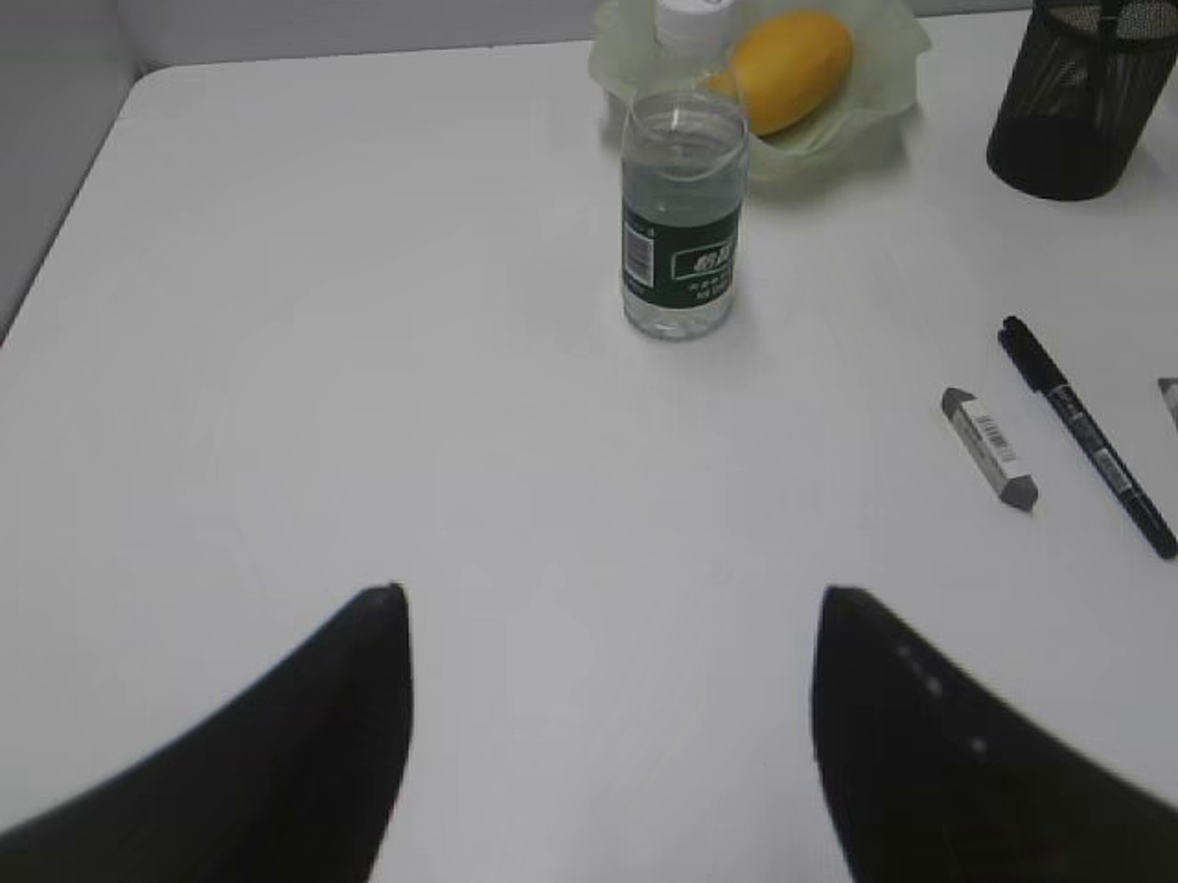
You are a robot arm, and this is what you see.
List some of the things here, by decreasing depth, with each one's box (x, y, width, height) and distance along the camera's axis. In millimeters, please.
- pale green bowl: [589, 0, 342, 180], 561 mm
- yellow mango: [731, 11, 121, 125], 547 mm
- black mesh pen holder: [987, 0, 191, 201], 485 mm
- black marker pen: [998, 316, 180, 243], 446 mm
- clear plastic water bottle: [622, 0, 127, 340], 394 mm

